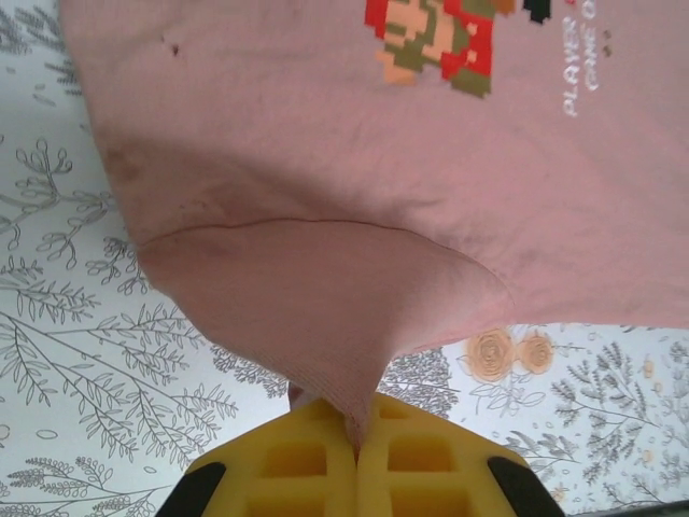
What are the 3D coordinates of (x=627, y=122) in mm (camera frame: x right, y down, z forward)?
(232, -114, 345)

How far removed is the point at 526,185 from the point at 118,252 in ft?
0.848

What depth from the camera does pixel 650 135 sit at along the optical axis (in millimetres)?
355

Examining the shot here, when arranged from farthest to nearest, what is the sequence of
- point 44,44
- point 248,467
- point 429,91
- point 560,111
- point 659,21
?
point 659,21 > point 560,111 > point 429,91 > point 44,44 > point 248,467

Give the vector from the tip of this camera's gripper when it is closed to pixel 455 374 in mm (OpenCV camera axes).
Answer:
(67, 39, 173)

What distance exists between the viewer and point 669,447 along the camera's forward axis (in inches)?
13.32

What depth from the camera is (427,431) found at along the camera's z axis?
72 mm

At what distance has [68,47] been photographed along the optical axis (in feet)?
0.643

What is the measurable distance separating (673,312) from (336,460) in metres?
0.389

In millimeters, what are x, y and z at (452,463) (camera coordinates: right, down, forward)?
(16, 32, 65)

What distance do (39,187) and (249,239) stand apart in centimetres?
9.7

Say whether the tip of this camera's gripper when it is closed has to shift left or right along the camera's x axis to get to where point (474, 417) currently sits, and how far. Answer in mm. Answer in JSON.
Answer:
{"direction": "right", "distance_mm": 79}

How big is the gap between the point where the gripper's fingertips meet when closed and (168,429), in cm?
15.0

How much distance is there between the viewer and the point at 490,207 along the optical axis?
28.0 cm

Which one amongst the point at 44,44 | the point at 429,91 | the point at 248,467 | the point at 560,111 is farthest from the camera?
the point at 560,111

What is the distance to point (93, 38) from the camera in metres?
0.199

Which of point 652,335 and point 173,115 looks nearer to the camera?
point 173,115

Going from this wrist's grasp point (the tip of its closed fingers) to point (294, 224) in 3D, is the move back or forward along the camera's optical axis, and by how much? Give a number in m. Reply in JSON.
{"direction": "forward", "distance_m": 0.132}

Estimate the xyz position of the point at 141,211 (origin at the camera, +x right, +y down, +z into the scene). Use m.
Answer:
(-0.099, -0.023, 0.200)

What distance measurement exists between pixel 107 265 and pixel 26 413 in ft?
0.235

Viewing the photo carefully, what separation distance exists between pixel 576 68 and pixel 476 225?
169mm

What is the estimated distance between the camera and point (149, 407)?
20.1cm

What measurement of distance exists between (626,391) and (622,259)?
0.103 metres

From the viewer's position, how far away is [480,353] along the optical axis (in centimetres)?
27.4

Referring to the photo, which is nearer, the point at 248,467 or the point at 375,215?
the point at 248,467

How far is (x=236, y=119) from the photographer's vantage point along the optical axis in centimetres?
22.1
